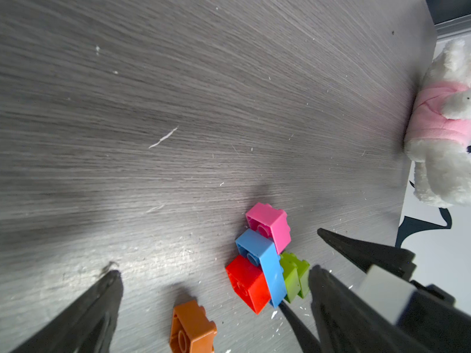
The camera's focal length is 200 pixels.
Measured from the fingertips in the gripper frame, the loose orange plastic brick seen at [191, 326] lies 0.015 m left, 0.067 m down and 0.016 m forward.
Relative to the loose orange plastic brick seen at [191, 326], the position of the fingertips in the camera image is higher.
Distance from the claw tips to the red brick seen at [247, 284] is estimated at 0.076 m.
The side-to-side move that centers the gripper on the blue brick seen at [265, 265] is 0.043 m right.
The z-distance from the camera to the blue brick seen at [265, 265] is 0.161 m.
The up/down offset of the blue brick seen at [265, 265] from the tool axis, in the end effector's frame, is 0.049 m down.
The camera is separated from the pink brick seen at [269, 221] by 0.165 m.
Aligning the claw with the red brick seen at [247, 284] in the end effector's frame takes 0.028 m right and 0.058 m down.
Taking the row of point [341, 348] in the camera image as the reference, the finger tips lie above it.
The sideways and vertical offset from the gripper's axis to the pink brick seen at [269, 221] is 0.048 m right and 0.022 m down.
